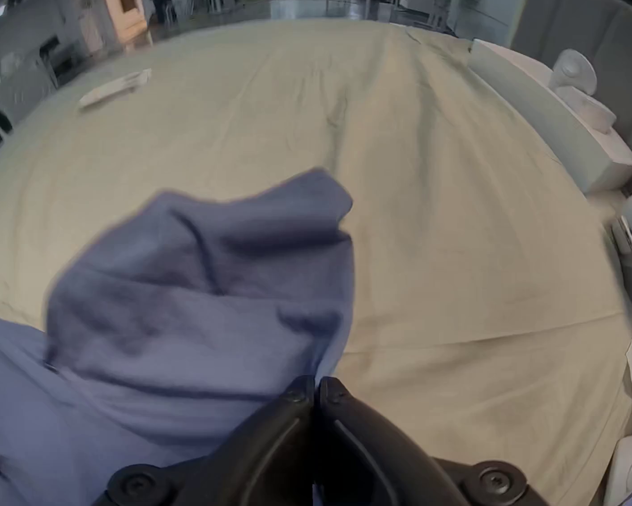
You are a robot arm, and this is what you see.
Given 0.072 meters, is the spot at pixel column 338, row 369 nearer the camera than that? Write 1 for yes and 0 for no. 0
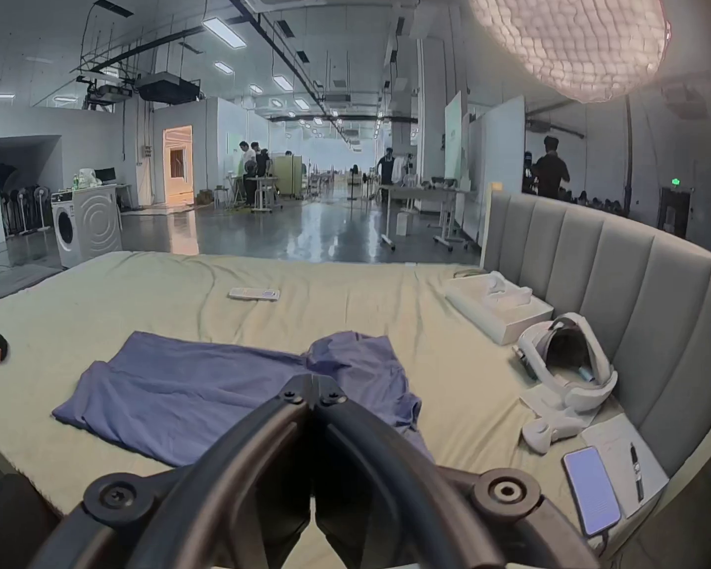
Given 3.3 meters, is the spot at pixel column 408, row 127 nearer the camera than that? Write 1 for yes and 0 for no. 0
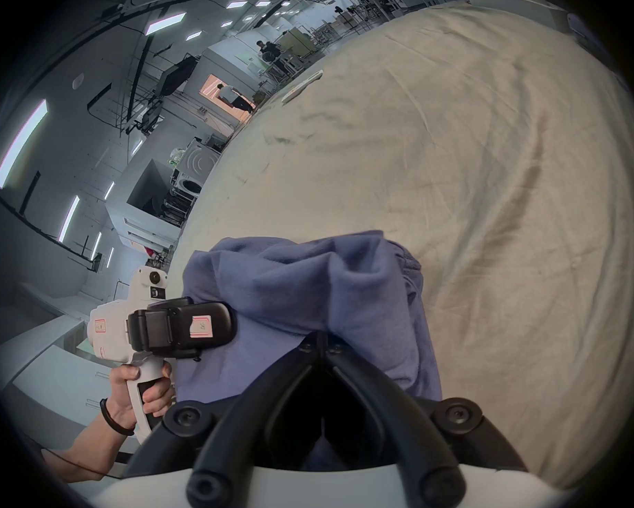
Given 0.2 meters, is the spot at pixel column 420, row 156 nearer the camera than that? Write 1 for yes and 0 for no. 1
